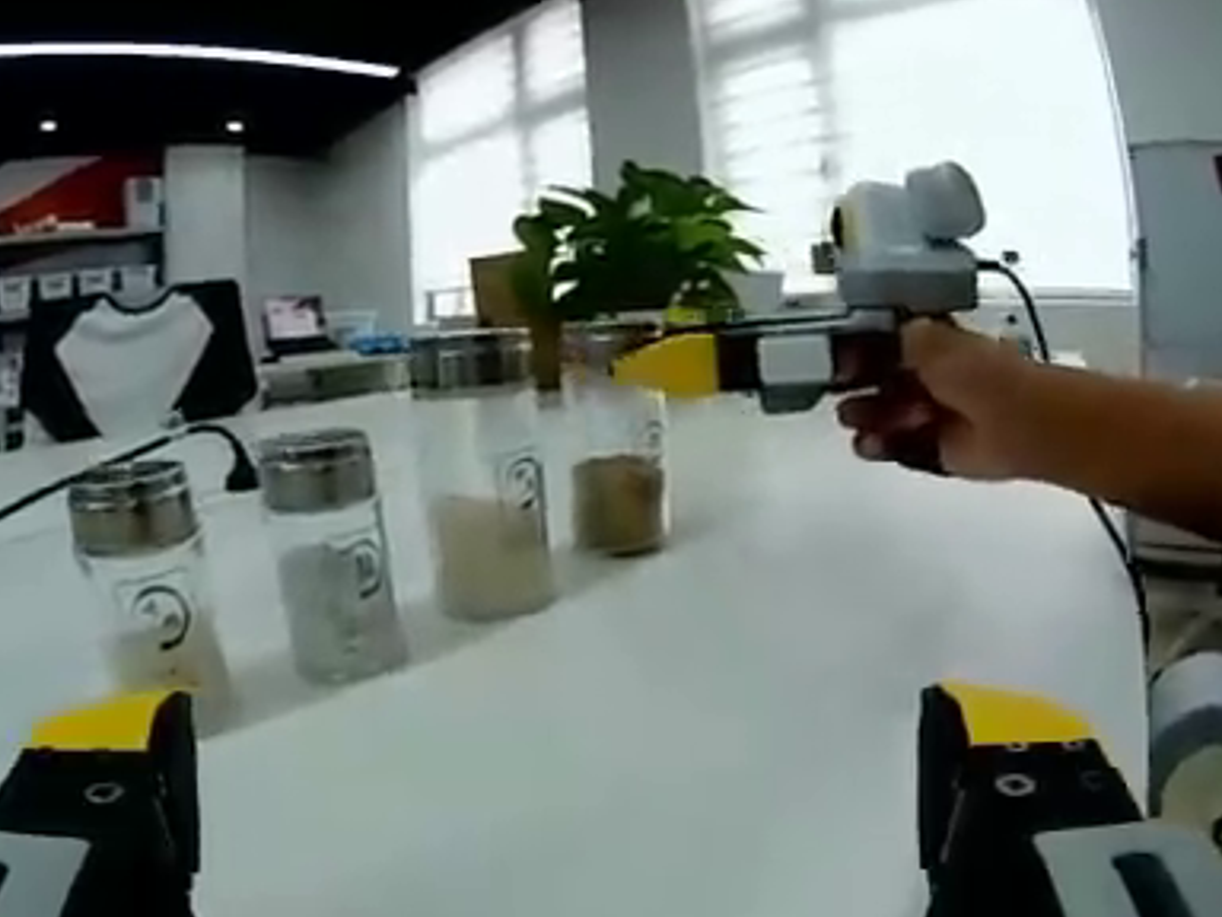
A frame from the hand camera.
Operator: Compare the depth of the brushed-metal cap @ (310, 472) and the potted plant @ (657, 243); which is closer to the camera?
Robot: the brushed-metal cap
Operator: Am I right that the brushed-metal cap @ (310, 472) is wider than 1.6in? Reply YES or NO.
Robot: NO
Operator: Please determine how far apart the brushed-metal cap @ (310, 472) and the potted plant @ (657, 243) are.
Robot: 80.5cm
